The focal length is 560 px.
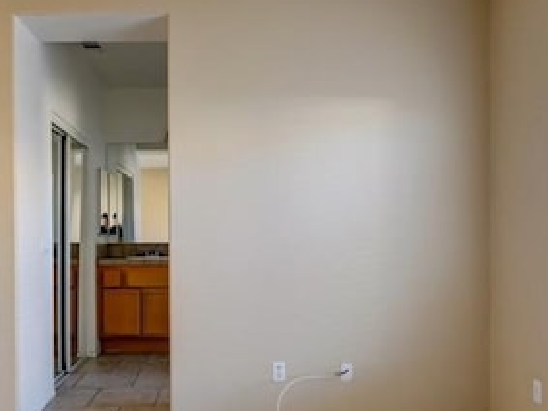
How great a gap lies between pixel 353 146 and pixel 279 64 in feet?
2.09

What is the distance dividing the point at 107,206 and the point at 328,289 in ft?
10.2

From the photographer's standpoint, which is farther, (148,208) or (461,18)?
(148,208)

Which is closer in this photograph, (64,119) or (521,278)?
(521,278)

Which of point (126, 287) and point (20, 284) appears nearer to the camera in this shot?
point (20, 284)

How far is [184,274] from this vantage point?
3.21 metres

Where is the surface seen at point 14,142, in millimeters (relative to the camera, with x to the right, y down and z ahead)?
(-1519, -362, 3173)

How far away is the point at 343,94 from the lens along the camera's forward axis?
3393mm

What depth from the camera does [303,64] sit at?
3377 mm

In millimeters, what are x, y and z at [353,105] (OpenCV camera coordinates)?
(442, -567, 3395)

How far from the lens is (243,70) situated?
10.9 ft

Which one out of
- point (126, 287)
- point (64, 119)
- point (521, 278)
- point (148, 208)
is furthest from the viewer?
point (148, 208)

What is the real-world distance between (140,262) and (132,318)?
1.80 ft

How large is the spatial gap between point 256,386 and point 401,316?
95 centimetres

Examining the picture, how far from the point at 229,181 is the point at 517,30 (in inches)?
67.7

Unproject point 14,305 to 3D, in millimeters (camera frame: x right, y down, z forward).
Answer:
(-1517, 583, 3103)

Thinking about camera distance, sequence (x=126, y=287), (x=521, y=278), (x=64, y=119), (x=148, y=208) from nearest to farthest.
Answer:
1. (x=521, y=278)
2. (x=64, y=119)
3. (x=126, y=287)
4. (x=148, y=208)

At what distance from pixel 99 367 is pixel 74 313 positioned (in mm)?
640

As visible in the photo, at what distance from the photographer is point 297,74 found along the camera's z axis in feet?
11.1

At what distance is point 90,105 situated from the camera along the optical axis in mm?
5130

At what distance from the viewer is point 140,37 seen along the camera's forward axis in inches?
141

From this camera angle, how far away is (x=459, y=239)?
134 inches

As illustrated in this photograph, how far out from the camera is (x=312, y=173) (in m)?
3.35
